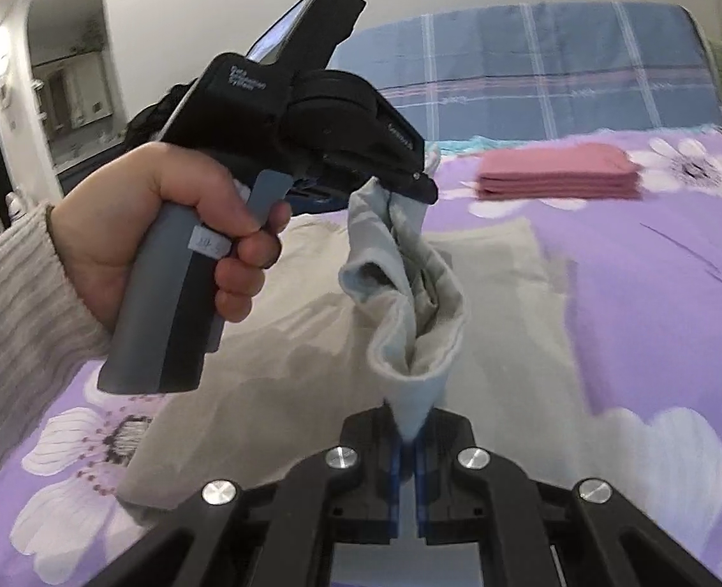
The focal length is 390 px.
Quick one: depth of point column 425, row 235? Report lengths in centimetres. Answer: 33.1 cm
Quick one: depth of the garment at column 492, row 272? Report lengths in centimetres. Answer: 25.3 cm
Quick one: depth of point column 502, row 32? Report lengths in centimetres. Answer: 89.4 cm
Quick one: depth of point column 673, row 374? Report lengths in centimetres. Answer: 14.1 cm
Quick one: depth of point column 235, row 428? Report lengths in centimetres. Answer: 18.6 cm
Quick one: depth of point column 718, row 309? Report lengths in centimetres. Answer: 15.4 cm
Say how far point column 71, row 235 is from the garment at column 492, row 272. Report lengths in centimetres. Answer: 24.0 cm
